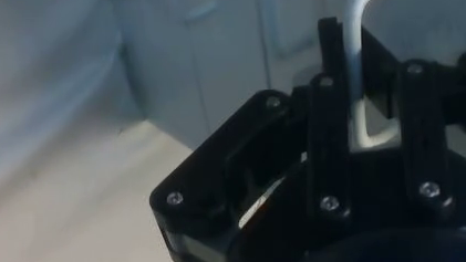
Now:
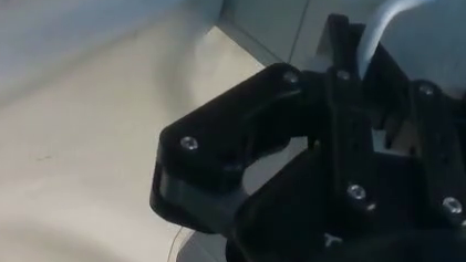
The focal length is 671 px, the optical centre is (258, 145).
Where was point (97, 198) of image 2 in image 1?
out of view
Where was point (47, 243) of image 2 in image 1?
out of view
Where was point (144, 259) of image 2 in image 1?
out of view
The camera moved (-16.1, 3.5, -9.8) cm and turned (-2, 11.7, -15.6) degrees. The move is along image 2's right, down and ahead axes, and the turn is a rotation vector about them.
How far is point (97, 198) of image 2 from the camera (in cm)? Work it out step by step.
Match in image 1: out of view, so can't triangulate
Depth ≈ 65.9 cm
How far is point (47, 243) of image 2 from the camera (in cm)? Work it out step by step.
Match in image 1: out of view, so can't triangulate
Depth ≈ 64.8 cm
